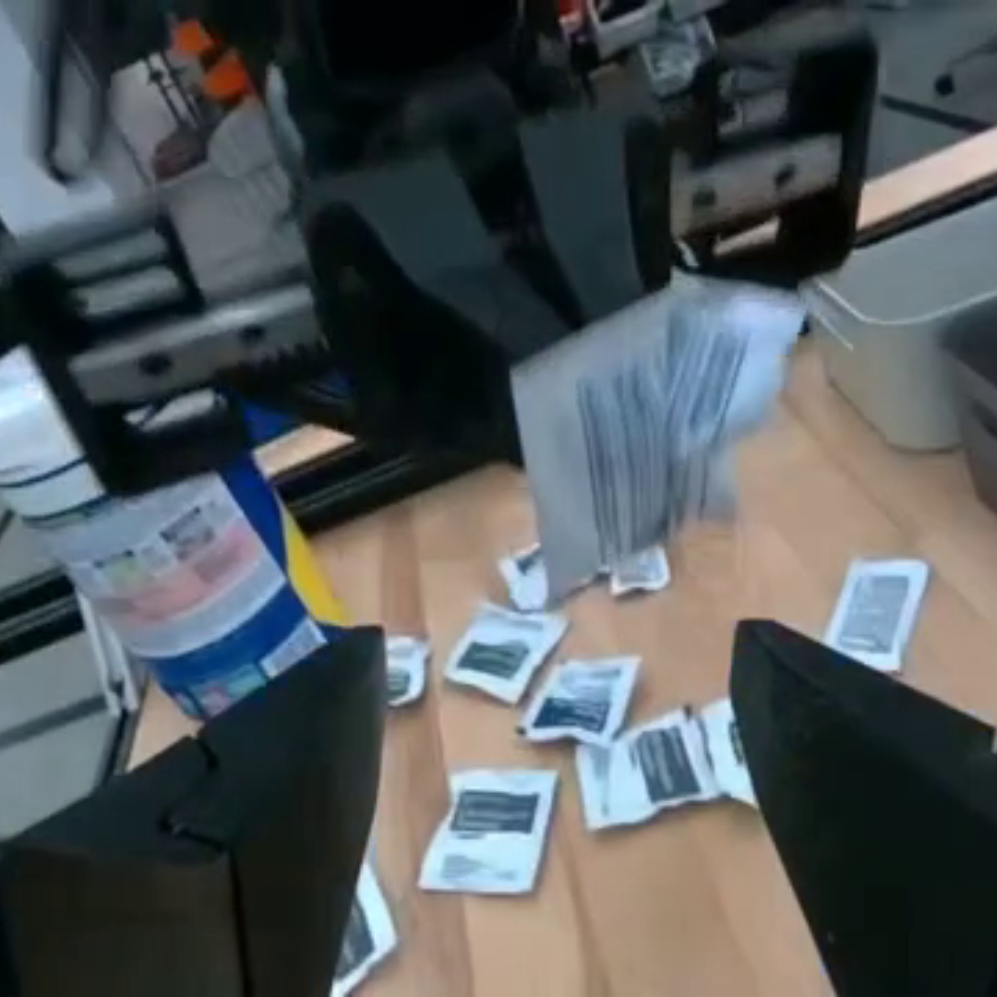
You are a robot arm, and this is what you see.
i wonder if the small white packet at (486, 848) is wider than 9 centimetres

No

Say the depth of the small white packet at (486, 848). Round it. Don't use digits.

Thirty-six centimetres

